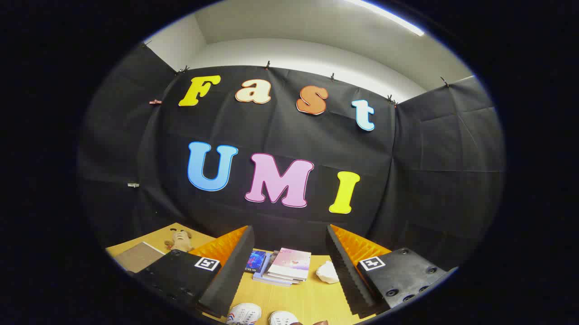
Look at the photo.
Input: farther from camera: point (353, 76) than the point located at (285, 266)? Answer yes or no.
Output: Yes.
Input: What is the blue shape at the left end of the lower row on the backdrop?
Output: A letter U
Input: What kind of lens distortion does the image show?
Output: Round fisheye distortion with black edges
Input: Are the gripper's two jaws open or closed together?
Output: Open
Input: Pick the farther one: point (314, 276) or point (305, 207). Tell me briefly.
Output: point (305, 207)
